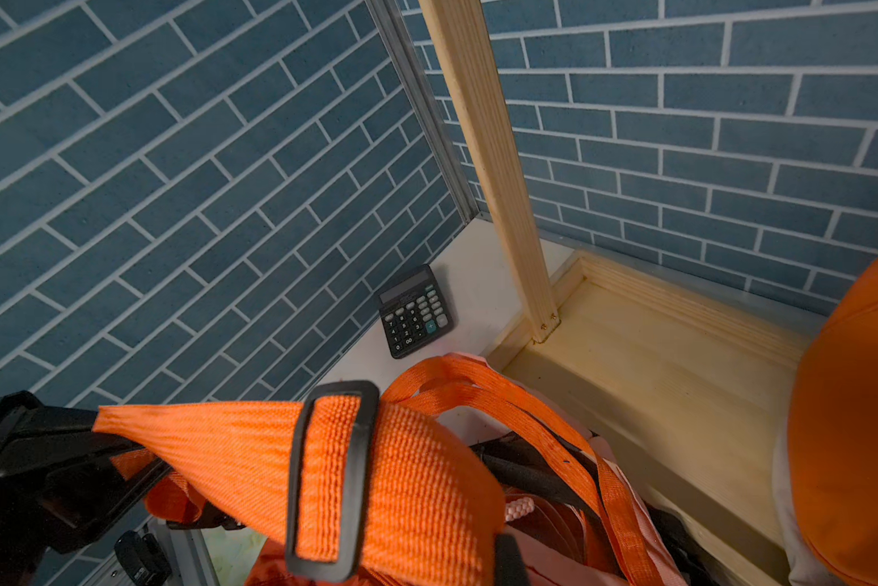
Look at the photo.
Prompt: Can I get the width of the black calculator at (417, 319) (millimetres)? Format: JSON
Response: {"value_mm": 115}

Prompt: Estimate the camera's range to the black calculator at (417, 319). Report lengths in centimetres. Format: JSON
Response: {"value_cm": 66.3}

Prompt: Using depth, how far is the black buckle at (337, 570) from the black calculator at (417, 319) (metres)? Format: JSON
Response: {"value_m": 0.585}

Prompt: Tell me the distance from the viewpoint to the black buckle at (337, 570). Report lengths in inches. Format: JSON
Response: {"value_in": 3.5}

